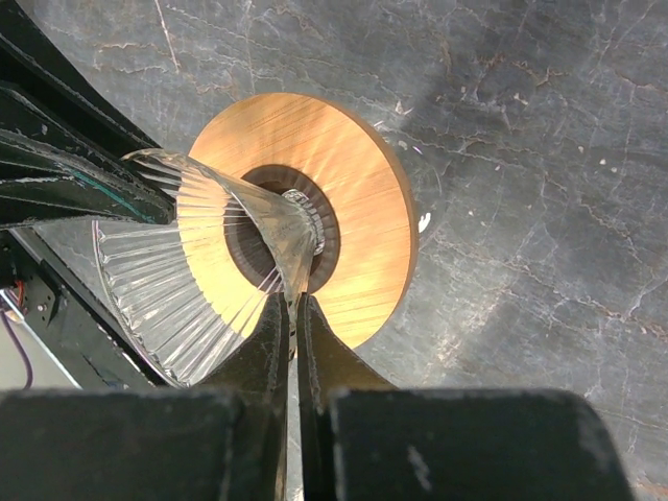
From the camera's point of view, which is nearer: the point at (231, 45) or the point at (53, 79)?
Weighing the point at (231, 45) against the point at (53, 79) for camera distance, the nearer is the point at (53, 79).
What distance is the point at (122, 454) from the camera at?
The estimated depth of the point at (122, 454) from the camera is 3.0 cm.
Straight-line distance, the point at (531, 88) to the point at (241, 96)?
Measured point to point, the point at (531, 88) and the point at (241, 96) are 21.1 cm apart.
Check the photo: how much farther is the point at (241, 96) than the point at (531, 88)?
From the camera, the point at (241, 96) is more distant than the point at (531, 88) by 8.7 cm.
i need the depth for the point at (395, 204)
The point at (395, 204) lies at roughly 17.1 cm from the camera.
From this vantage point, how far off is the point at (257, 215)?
The distance from the camera to the point at (257, 215) is 13.8 cm.
